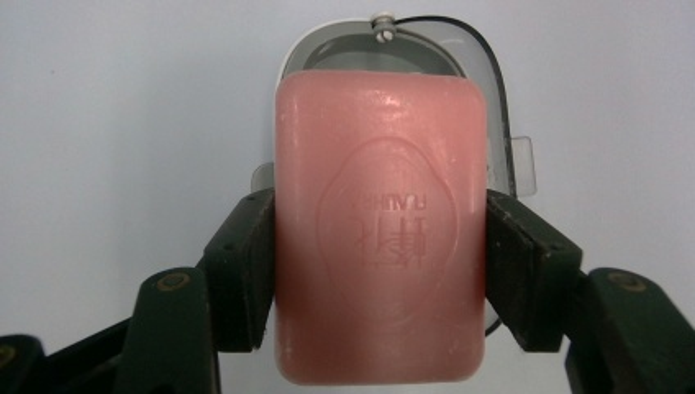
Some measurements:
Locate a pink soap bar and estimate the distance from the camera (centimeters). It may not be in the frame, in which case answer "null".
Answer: (377,229), 8 cm
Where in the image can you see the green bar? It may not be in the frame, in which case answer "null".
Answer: null
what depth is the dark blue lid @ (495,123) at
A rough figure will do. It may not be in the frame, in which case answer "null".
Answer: null
